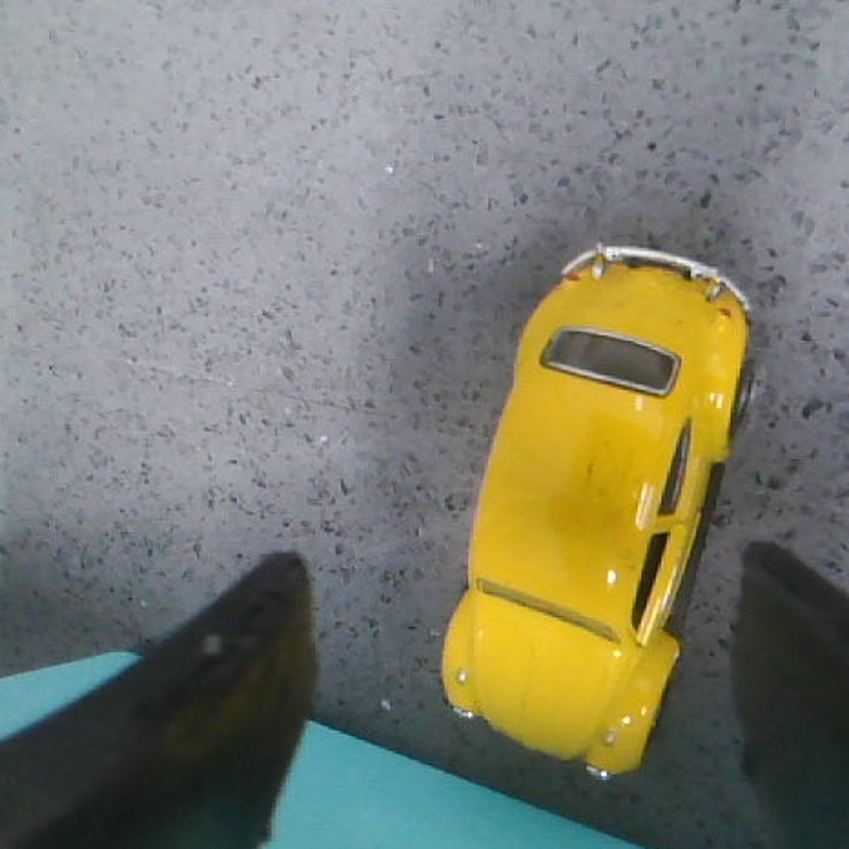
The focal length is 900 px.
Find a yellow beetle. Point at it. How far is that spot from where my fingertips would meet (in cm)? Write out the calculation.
Where the fingertips would meet: pixel (512, 656), depth ≈ 11.6 cm
Yellow beetle: pixel (629, 396), depth ≈ 16.4 cm
Forward = object depth - fingertip depth = 16.4 - 11.6 = 4.8 cm
Right of the fingertips ≈ 2.1 cm
Down from the fingertips ≈ -3.4 cm
Distance = sqrt(forward^2 + right^2 + down^2) = sqrt(4.8^2 + 2.1^2 + (-3.4)^2) = 6.2 cm
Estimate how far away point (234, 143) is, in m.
0.233
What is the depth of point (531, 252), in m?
0.205
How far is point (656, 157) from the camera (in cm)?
19.4
